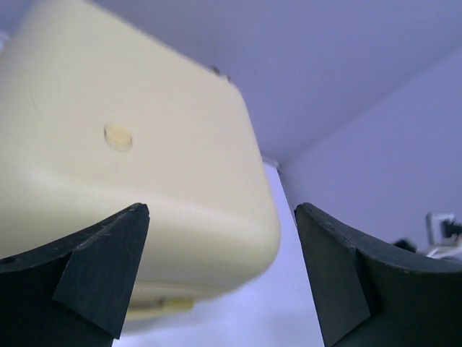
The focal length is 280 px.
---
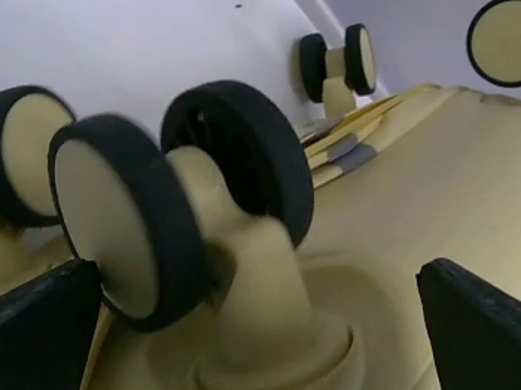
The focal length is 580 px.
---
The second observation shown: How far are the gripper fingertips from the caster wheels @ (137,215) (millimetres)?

37 millimeters.

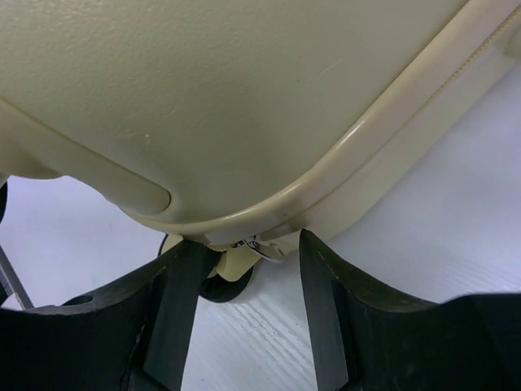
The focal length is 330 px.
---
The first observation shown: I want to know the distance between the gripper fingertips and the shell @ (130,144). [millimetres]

158 millimeters.

